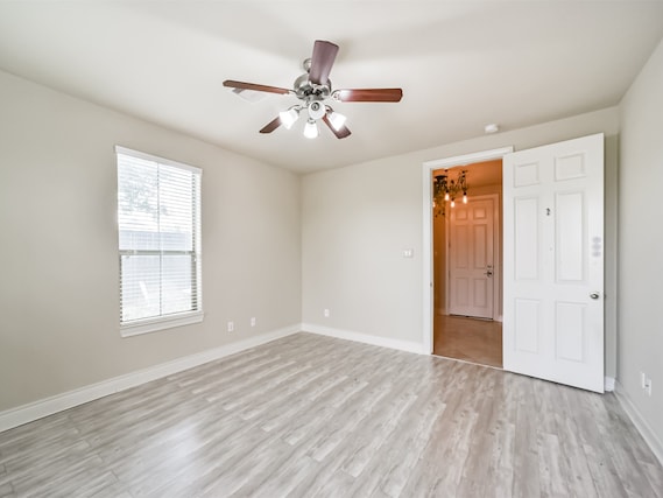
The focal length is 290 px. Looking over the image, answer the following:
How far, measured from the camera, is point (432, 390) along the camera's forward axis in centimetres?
286

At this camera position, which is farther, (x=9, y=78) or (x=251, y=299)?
(x=251, y=299)

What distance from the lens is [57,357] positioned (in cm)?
231

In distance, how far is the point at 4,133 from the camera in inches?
81.7

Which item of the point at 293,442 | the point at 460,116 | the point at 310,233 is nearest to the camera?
the point at 293,442

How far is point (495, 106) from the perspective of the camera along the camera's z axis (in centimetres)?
279

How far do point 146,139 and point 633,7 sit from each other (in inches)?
150

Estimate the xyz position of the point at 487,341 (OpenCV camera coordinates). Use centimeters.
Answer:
(231, 137, 450)

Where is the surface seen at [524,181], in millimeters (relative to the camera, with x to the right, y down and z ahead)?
(2029, -714, 3203)

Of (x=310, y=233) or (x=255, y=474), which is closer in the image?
(x=255, y=474)

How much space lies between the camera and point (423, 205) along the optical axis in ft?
12.8

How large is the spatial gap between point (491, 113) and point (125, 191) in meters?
3.66

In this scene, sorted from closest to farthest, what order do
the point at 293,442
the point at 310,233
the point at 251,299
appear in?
the point at 293,442
the point at 251,299
the point at 310,233

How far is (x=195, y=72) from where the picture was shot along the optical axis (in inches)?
84.2

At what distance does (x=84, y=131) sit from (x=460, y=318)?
6509 mm

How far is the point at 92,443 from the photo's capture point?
193 centimetres

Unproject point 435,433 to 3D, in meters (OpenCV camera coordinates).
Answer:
(0.75, 1.34, 2.17)

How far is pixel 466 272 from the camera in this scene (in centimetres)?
631

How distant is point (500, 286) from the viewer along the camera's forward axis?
19.4 feet

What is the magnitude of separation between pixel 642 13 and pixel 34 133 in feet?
13.8

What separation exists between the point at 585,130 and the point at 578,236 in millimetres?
1071

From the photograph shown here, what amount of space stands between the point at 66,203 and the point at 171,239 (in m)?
0.97

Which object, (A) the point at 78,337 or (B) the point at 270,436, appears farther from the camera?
(A) the point at 78,337
